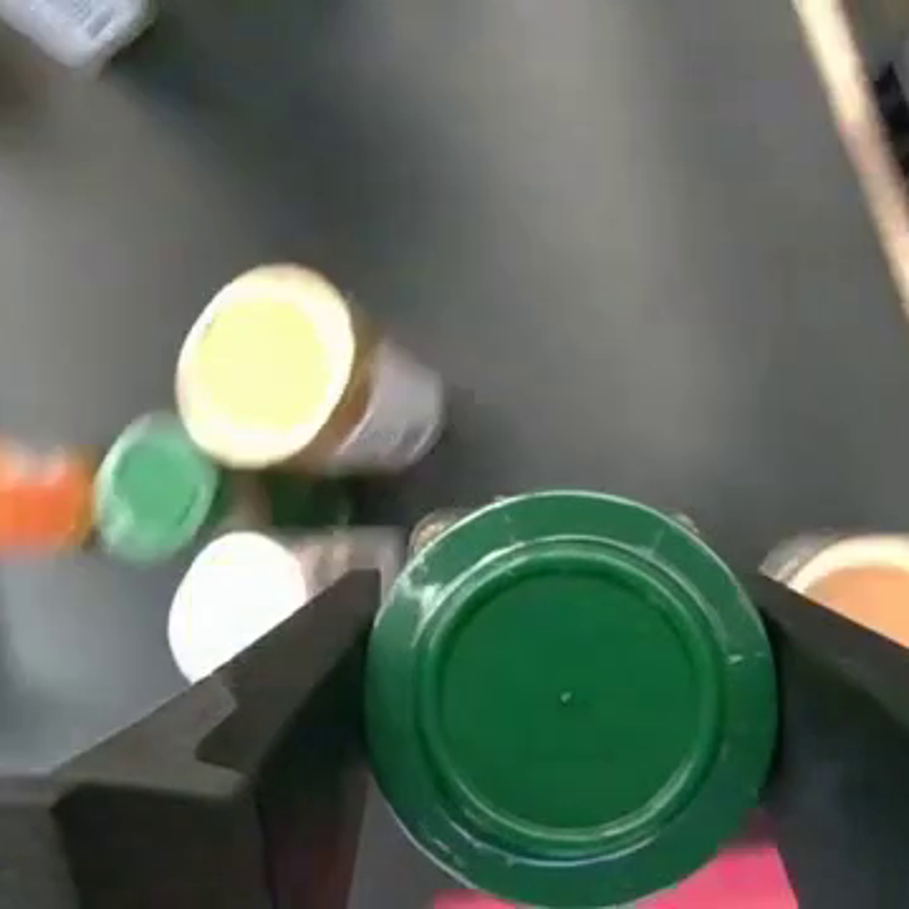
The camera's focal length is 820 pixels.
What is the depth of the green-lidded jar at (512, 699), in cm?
8.4
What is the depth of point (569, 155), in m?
0.36
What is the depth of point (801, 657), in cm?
8.3
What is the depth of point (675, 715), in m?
0.08
